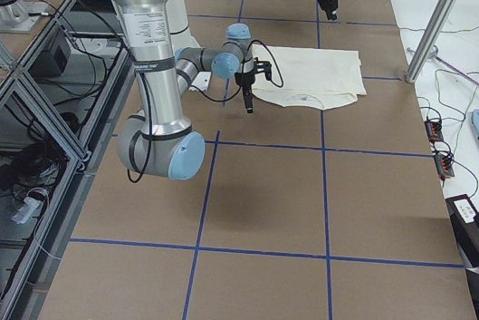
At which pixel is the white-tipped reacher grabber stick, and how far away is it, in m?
(461, 72), 1.588 m
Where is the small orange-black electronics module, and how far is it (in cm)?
(433, 129), 138.3 cm
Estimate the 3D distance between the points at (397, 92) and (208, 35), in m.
0.911
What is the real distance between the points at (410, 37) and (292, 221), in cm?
131.3
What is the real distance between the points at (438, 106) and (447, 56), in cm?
38.0
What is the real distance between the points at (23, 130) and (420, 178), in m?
2.365
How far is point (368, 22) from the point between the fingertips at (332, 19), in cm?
35.0
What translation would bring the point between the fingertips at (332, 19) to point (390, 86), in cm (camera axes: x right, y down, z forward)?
24.6, 29.4, -1.6
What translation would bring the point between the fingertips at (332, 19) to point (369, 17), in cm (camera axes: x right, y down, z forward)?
24.9, -11.9, 27.1
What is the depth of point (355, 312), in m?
0.920
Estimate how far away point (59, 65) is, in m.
2.479
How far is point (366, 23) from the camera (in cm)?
169.5
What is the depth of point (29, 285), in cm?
175.5
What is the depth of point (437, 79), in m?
1.609
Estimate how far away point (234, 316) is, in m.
0.913
